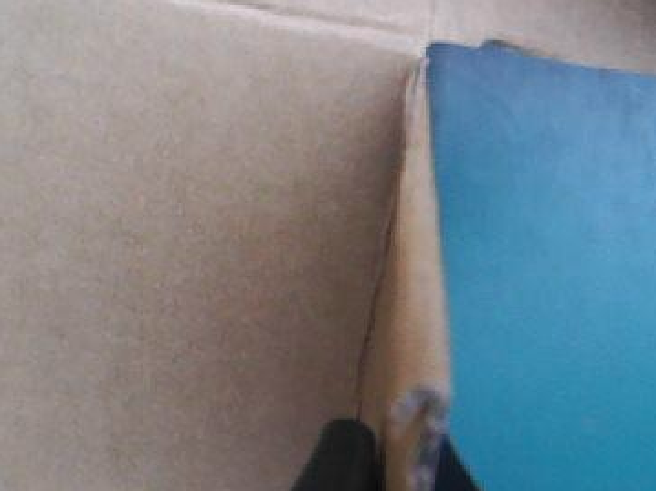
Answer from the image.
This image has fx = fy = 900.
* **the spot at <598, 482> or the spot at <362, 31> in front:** the spot at <362, 31>
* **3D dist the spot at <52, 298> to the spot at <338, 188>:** 0.06 meters
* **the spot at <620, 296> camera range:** 0.18 meters
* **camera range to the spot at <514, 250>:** 0.18 meters
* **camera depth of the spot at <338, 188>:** 0.17 meters
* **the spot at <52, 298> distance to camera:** 0.17 meters
